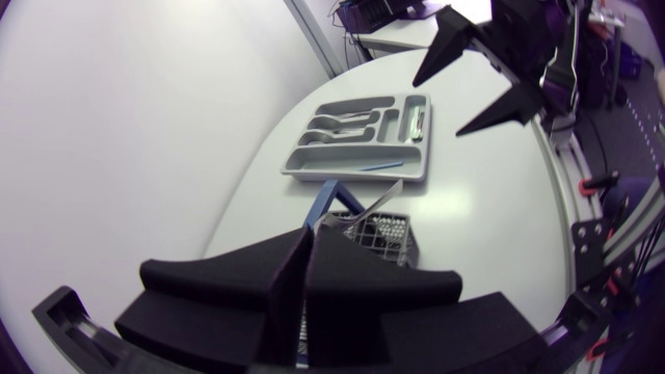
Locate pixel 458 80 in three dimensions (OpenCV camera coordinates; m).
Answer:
(0.406, -0.266, 0.584)

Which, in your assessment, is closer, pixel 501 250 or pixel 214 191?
pixel 501 250

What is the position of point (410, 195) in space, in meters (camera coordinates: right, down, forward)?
(0.174, 0.052, 0.442)

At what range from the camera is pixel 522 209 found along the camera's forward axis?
29.8 cm

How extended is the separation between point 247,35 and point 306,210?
0.784 metres

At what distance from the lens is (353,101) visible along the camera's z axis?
2.226 ft

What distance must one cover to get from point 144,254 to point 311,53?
1.241m

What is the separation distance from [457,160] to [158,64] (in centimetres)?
84.6

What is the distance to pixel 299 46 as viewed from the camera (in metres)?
1.146

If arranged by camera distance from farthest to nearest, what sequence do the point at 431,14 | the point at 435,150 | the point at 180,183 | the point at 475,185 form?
the point at 431,14, the point at 180,183, the point at 435,150, the point at 475,185

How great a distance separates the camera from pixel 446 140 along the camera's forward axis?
1.573 feet

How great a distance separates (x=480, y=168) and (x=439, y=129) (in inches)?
6.17

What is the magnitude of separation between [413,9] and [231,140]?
134.4 cm

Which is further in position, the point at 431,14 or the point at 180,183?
the point at 431,14

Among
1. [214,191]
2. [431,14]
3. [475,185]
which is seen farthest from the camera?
[431,14]

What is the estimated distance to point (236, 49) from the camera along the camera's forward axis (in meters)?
0.805

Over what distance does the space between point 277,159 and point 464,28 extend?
670 millimetres

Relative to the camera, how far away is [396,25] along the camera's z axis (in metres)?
1.124

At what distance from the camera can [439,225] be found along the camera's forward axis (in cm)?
37.3

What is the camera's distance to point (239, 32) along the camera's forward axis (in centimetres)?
81.5

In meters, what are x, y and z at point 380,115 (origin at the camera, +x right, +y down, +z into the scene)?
(0.147, -0.136, 0.576)

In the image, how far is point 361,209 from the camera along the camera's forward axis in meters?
0.317
